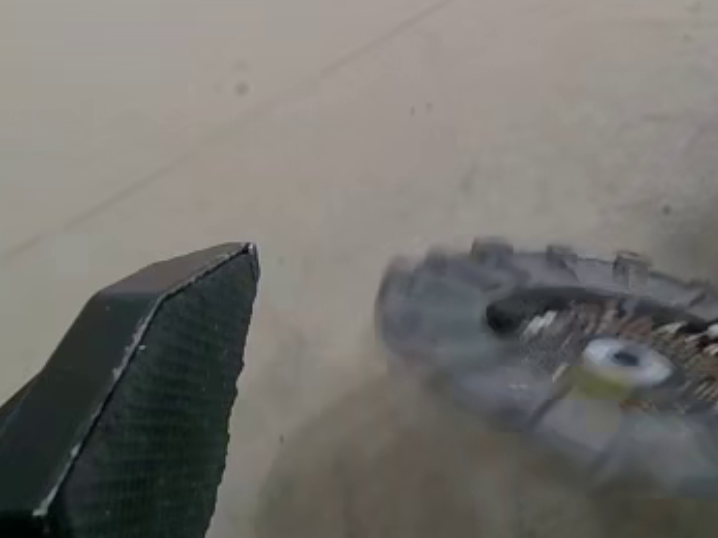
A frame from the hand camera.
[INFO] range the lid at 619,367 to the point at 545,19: 19 cm
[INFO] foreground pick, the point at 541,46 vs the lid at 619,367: the lid at 619,367
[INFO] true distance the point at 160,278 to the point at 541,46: 24 cm
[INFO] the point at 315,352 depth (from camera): 21 cm
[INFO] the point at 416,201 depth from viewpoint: 24 cm
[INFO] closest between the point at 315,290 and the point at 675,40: the point at 315,290
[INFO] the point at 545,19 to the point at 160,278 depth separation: 22 cm
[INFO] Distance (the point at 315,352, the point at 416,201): 6 cm
